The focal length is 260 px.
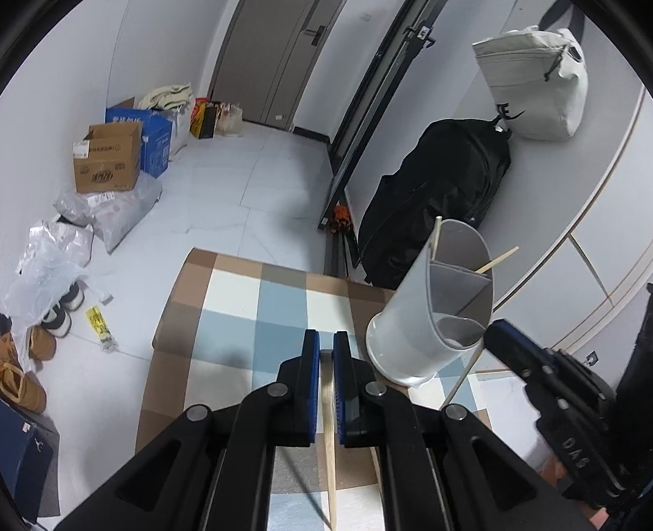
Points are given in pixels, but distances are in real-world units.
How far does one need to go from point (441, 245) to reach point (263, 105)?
91.16 inches

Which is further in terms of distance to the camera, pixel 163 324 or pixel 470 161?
pixel 470 161

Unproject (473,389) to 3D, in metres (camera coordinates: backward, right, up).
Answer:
(-0.314, 0.225, -0.186)

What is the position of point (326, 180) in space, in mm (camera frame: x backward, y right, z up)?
(-1623, 1, 550)

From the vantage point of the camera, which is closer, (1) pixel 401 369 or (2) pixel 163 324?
(2) pixel 163 324

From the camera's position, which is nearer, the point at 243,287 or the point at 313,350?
the point at 313,350

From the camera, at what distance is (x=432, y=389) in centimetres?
29.5

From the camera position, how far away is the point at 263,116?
6.642 feet

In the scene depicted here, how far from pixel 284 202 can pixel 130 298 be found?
33.57 inches

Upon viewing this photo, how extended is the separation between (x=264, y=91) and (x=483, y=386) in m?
2.44

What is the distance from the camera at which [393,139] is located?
3.299 ft

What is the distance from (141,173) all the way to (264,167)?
0.76 meters

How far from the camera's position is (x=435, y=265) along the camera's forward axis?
0.23m

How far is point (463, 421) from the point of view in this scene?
56mm

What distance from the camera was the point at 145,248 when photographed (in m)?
0.73

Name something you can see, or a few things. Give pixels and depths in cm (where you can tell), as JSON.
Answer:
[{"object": "white curved cabinet", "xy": [584, 225]}, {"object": "chopstick", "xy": [330, 443]}, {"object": "black backpack", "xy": [446, 191], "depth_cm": 43.3}, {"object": "grey cylindrical utensil holder", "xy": [409, 317], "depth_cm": 23.9}, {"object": "checkered tablecloth", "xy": [241, 309], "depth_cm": 27.9}, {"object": "hanging white bag", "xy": [534, 82]}]

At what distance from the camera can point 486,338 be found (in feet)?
0.42

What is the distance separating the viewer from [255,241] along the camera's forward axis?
98.0 centimetres
